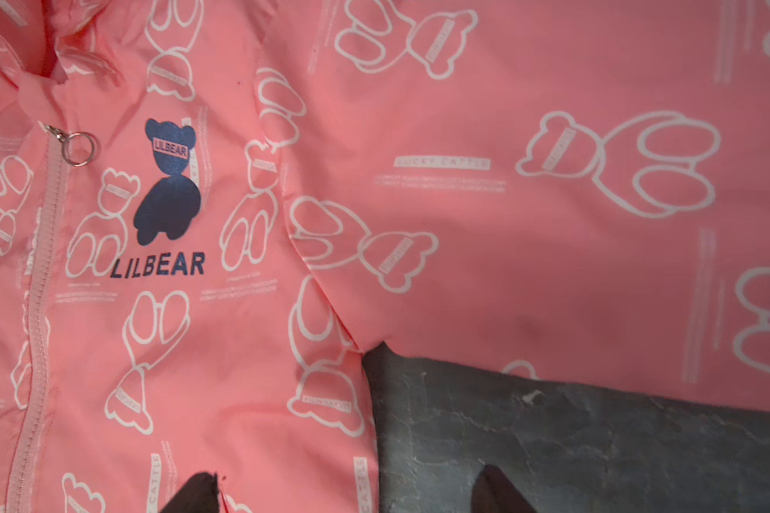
As the camera sees it, are both 'the gripper isn't right of the navy bear logo' and 'the navy bear logo isn't left of the gripper' true? No
Viewing the camera frame through a mirror by mistake, on which side of the gripper would the navy bear logo seem to be, right or left? Right
